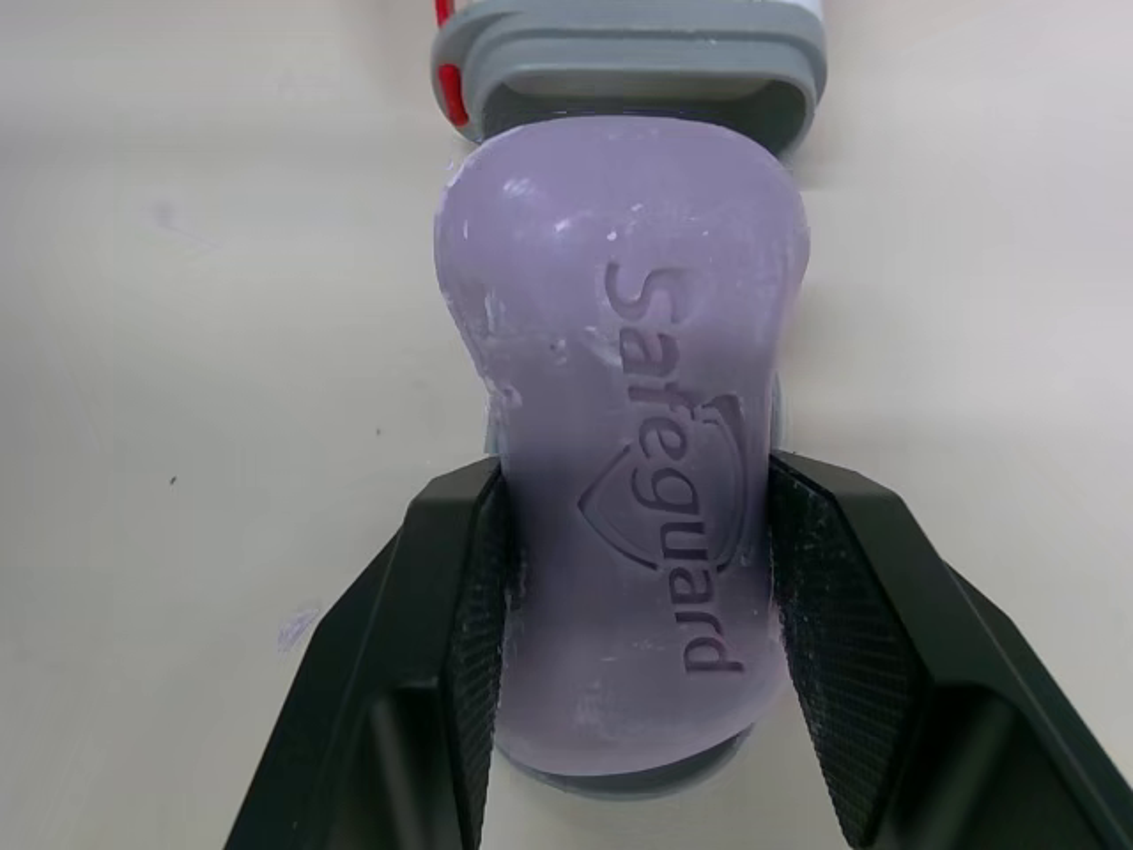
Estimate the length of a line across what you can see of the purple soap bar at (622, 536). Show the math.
Physical span ≈ 8.8 cm
Edge pixels: (622, 117), (622, 772)
Apparent span = 772 - 117 = 655 px
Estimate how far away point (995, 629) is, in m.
0.06
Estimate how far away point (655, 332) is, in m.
0.08
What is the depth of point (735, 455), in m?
0.09
